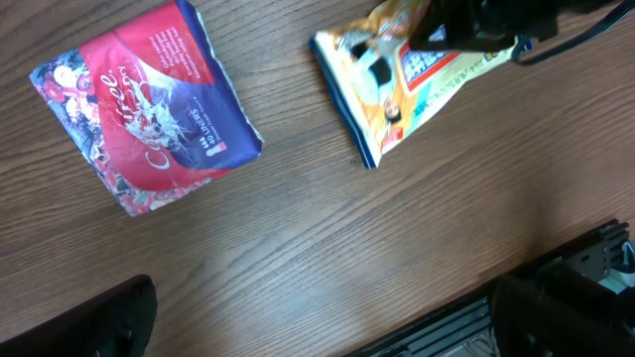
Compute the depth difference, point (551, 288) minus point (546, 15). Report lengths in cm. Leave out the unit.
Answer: 20.8
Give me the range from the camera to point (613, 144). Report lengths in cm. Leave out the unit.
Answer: 44.5
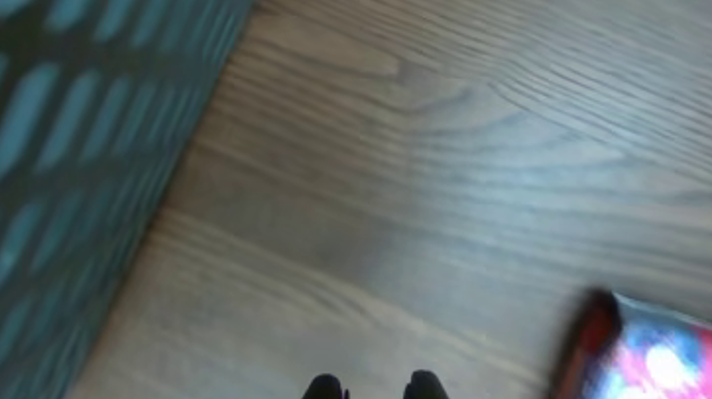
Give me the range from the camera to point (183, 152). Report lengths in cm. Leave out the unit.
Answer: 34.9
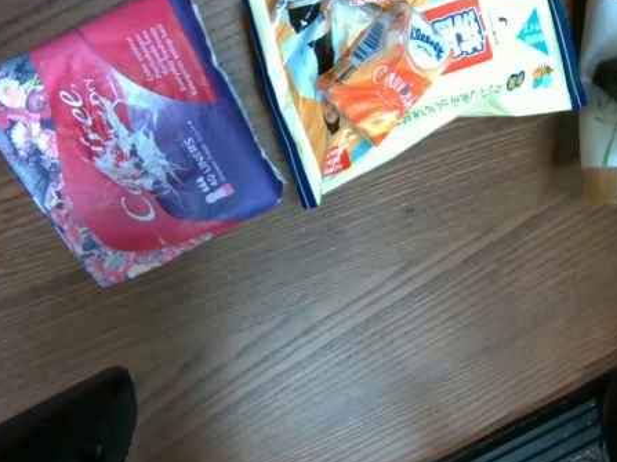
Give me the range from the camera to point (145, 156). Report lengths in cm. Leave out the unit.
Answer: 25.4
